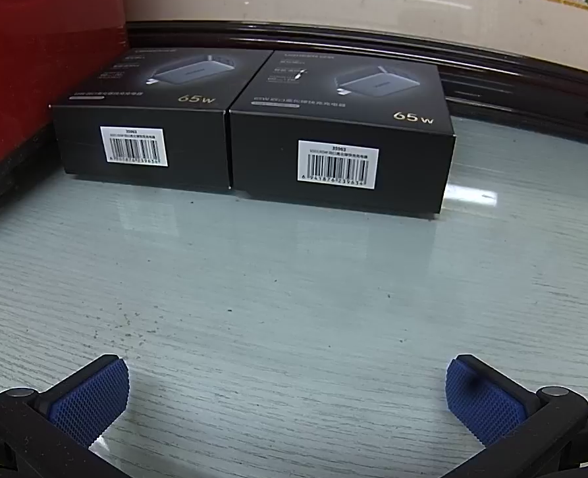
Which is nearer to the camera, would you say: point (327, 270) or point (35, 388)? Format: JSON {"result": "point (35, 388)"}
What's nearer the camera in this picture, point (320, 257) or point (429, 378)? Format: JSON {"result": "point (429, 378)"}
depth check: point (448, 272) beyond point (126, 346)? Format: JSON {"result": true}
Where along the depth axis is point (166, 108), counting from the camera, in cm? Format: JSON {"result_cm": 22.4}
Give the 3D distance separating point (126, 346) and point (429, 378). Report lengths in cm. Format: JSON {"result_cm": 11.0}
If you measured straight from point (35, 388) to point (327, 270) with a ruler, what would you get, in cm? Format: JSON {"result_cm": 12.5}
